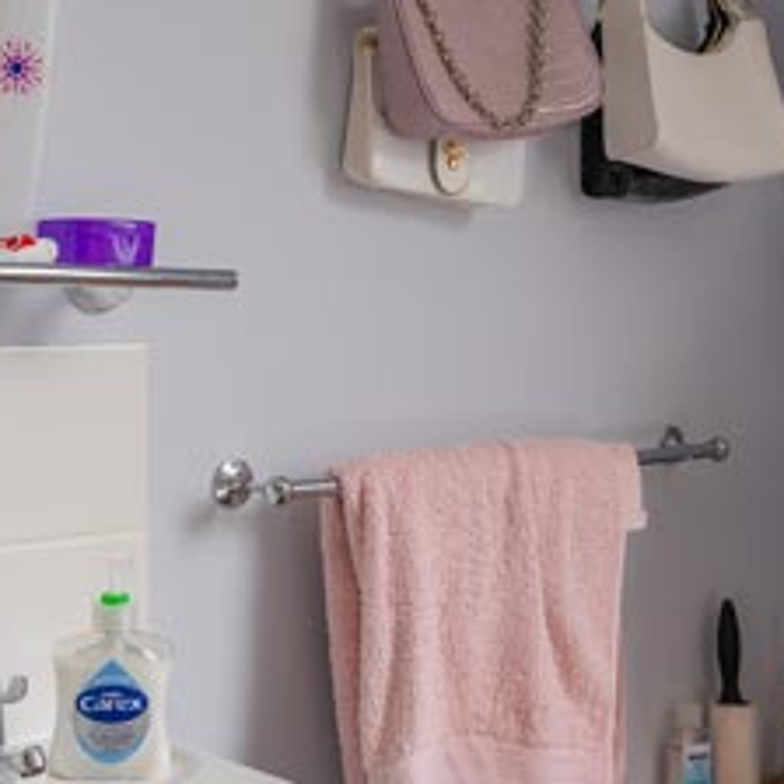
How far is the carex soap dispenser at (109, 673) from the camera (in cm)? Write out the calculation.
Opposite edges: (110, 589), (109, 781)
Actual size ≈ 15.0 cm
Apparent size = √((110 - 109)² + (781 - 589)²) = 192 px
Focal length ≈ 1820 px
Distance from the camera = focal length · actual size / apparent size = 1820 · 15.0 / 192 = 142.2 cm
